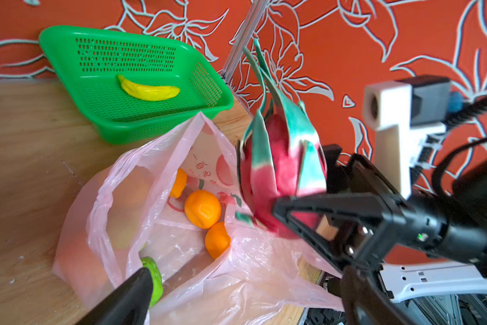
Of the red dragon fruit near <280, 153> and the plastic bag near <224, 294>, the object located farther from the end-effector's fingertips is the plastic bag.
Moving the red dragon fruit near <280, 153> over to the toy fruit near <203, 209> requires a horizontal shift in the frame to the left.
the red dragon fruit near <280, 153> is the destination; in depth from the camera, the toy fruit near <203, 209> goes closer
